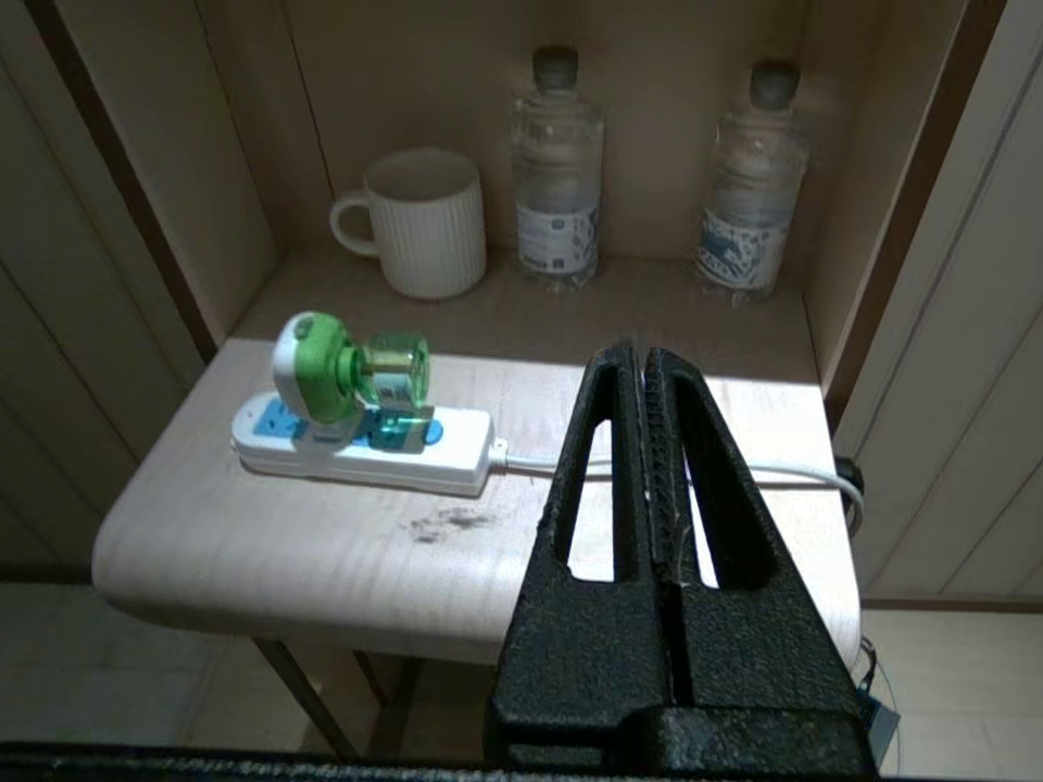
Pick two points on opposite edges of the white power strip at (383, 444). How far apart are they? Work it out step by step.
True size: about 17.5 cm
Opposite edges: (231, 429), (492, 455)
Size in the image = sqrt((492 - 231)^2 + (455 - 429)^2) = 262 px
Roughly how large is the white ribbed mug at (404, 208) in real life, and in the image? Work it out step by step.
True size: about 12.2 cm
Opposite edges: (401, 151), (411, 296)
Size in the image = sqrt((411 - 401)^2 + (296 - 151)^2) = 145 px
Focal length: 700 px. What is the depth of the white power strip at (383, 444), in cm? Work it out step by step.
Depth = focal length * true size / size in the image = 700 * 17.5 / 262 = 46.8 cm
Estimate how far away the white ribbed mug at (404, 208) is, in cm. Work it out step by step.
Depth = focal length * true size / size in the image = 700 * 12.2 / 145 = 58.9 cm
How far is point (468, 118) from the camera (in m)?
0.586
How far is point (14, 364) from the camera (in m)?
0.890
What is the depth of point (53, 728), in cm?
105.3
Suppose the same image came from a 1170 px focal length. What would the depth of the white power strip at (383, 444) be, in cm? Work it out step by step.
Depth = focal length * true size / size in the image = 1170 * 17.5 / 262 = 78.1 cm
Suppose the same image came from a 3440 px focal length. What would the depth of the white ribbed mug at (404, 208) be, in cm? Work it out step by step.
Depth = focal length * true size / size in the image = 3440 * 12.2 / 145 = 289.4 cm
